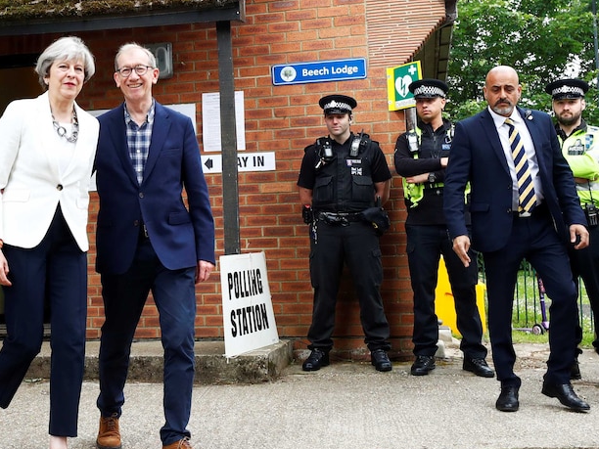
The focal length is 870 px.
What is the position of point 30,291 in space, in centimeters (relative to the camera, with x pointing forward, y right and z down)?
(409, -128, 32)

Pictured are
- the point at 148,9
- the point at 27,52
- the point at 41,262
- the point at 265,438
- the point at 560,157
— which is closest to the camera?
the point at 41,262

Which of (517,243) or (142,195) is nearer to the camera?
(142,195)

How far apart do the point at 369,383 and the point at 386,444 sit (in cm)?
201

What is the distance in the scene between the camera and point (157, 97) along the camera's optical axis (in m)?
8.19

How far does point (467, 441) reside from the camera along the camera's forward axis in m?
4.78

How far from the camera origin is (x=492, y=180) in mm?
5736

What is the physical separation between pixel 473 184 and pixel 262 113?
2.81m

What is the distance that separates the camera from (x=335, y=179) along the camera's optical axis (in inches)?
291

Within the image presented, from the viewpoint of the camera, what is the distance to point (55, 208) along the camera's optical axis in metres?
4.14

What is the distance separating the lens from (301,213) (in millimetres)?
7923

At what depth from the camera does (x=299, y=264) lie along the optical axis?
810 cm

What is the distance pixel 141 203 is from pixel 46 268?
593mm

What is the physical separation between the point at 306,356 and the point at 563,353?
9.20 feet

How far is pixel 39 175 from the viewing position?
13.6ft

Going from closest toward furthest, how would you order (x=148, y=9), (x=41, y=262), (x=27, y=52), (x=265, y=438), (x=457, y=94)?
(x=41, y=262) → (x=265, y=438) → (x=148, y=9) → (x=27, y=52) → (x=457, y=94)

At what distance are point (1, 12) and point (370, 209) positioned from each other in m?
3.49

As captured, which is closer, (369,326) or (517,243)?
(517,243)

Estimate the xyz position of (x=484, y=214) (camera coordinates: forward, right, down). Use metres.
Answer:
(5.72, 1.21, -0.06)

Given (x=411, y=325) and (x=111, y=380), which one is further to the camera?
(x=411, y=325)

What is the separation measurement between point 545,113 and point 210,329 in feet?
12.4

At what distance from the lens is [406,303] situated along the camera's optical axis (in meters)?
7.90

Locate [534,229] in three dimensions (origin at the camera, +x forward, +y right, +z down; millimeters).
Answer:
(5672, 1518, 32)
